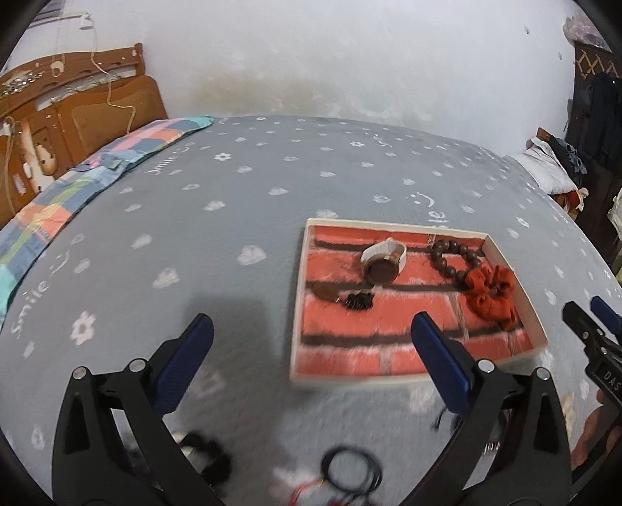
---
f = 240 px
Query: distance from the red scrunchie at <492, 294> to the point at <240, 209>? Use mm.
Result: ~436 millimetres
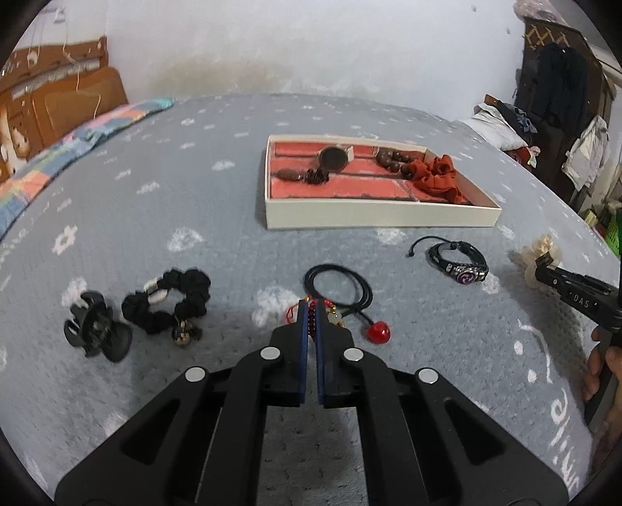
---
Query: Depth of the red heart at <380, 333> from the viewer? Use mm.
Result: ~149 millimetres
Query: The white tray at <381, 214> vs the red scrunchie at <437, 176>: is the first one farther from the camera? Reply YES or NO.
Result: NO
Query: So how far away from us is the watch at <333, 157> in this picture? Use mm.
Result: ~343 millimetres
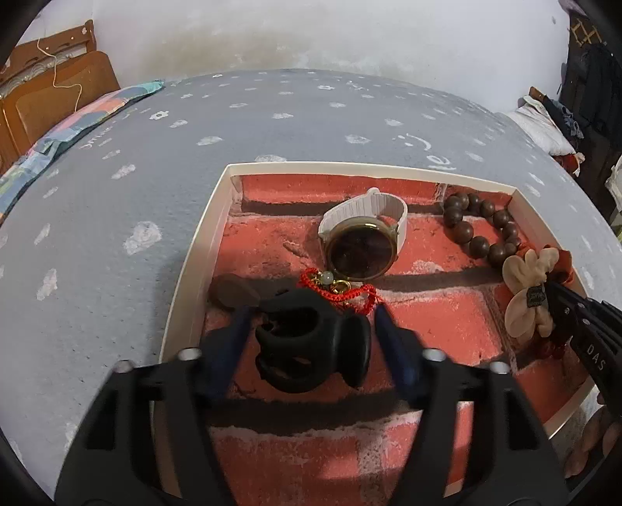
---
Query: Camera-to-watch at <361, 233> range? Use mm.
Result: ~132 millimetres
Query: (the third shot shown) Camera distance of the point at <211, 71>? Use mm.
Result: ~876 millimetres
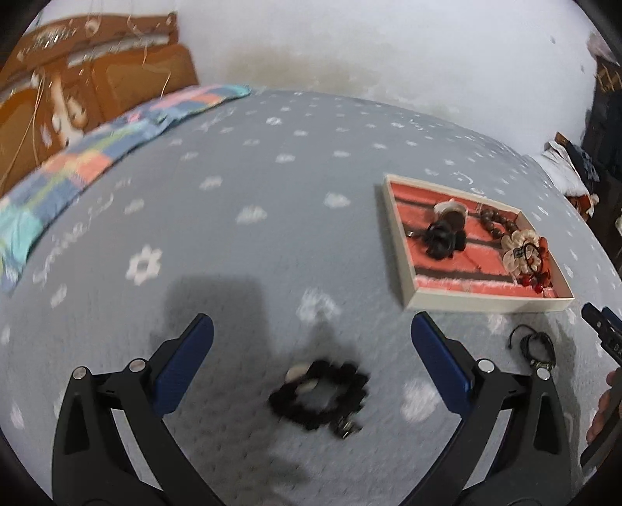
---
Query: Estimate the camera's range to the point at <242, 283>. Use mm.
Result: ~234 millimetres
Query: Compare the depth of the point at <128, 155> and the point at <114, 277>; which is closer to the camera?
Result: the point at <114, 277>
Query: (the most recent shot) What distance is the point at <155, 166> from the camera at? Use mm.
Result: ~418 millimetres
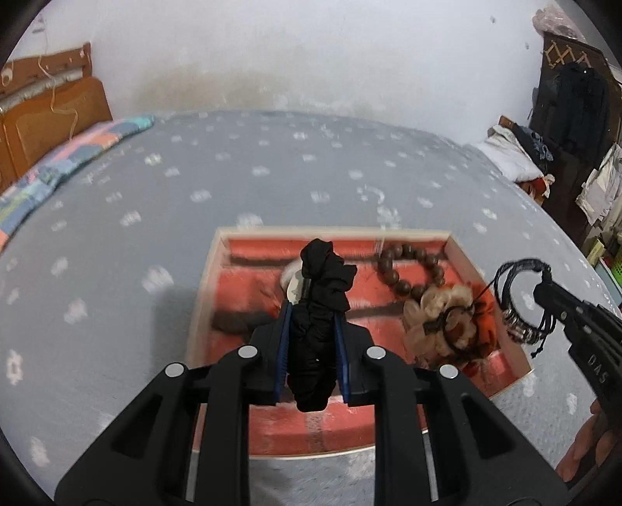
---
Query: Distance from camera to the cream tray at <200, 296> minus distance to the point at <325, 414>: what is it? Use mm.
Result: ~39 millimetres
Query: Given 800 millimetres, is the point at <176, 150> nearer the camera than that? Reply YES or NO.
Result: YES
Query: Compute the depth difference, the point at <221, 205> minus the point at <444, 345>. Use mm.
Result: ~189 millimetres
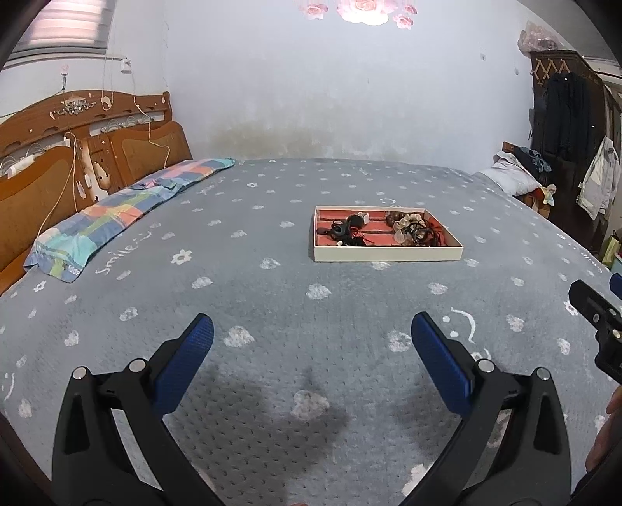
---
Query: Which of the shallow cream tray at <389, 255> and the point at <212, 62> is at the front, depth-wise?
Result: the shallow cream tray at <389, 255>
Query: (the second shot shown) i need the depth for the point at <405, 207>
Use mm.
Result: ~243 millimetres
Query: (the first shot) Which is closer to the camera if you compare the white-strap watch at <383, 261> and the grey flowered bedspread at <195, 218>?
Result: the white-strap watch
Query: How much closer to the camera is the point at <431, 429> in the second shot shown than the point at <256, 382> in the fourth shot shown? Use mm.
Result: 118 millimetres
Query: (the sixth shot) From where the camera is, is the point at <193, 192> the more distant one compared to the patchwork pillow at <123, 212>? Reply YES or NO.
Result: YES
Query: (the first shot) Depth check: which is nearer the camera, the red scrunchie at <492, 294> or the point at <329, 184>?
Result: the red scrunchie at <492, 294>
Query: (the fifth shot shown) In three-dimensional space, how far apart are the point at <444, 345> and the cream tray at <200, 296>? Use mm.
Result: ~232 millimetres
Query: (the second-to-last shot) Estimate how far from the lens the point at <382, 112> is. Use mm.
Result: ~1142 millimetres
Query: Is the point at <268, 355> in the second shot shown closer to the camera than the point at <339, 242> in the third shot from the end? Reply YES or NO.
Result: YES
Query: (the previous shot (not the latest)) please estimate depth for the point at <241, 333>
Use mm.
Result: ~209 millimetres
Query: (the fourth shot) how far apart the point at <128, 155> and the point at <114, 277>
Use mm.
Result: ~444 millimetres
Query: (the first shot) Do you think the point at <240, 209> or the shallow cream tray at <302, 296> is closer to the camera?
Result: the shallow cream tray at <302, 296>
